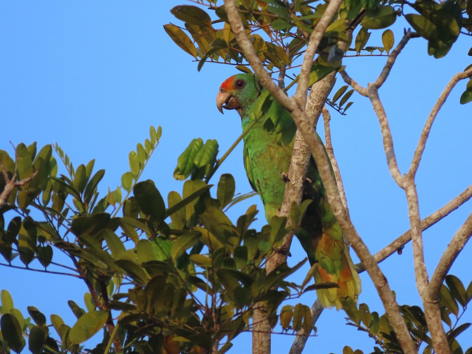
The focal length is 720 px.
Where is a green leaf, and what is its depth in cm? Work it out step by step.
Location: (27, 241)
Endpoints: (26, 264), (28, 219)
Size in pixels = √((28 - 26)² + (264 - 219)²) = 45 px
True size ≈ 6.5 cm
Distance = focal length × true size / size in pixels = 720 × 6.5 / 45 = 104.0 cm
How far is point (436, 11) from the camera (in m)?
1.059
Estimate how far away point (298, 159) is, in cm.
128.2
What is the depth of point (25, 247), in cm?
102.5
